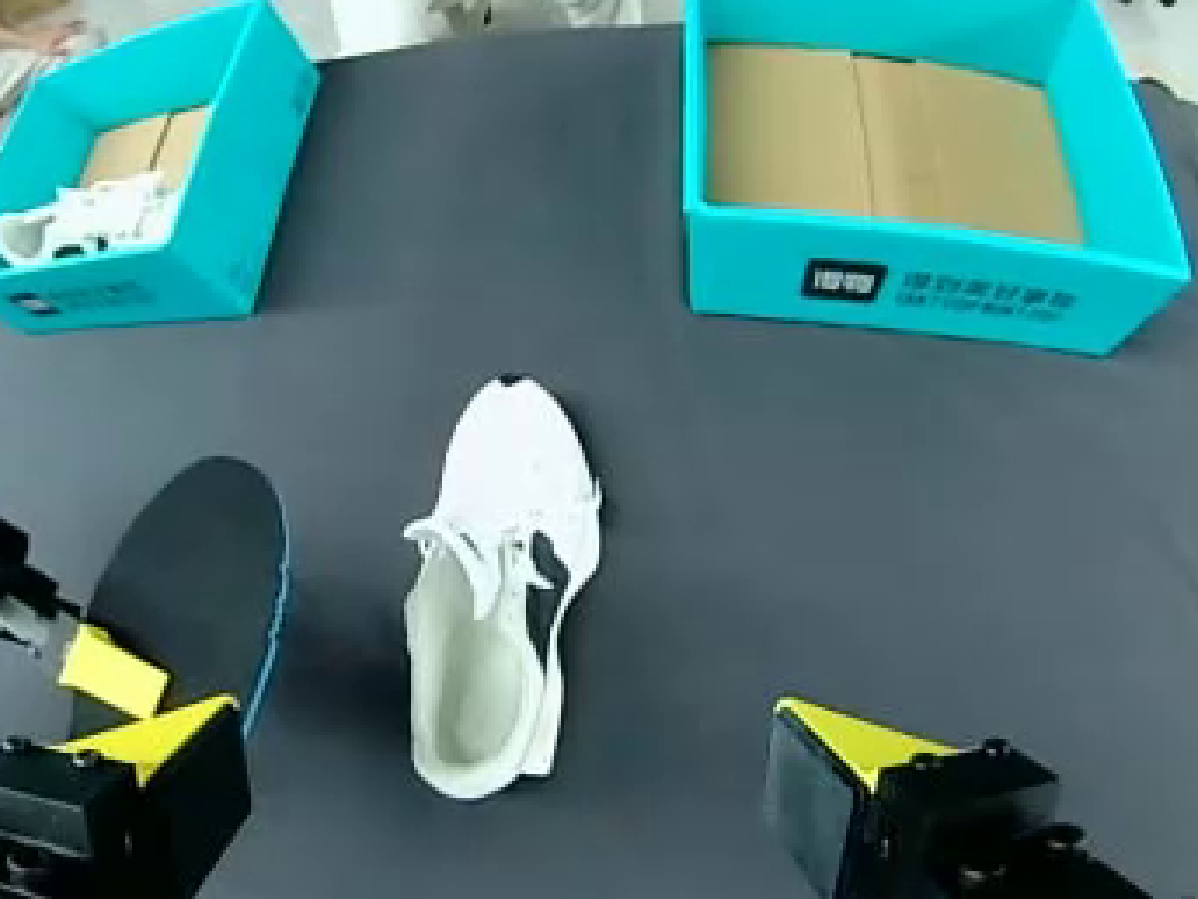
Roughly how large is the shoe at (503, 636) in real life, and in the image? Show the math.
Real size ≈ 27.7 cm
Endpoints: (503, 381), (503, 789)
Size in pixels = 789 − 381 = 408 px
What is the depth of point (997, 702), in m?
0.420
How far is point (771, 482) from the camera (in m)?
0.503
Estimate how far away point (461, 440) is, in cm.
51.2
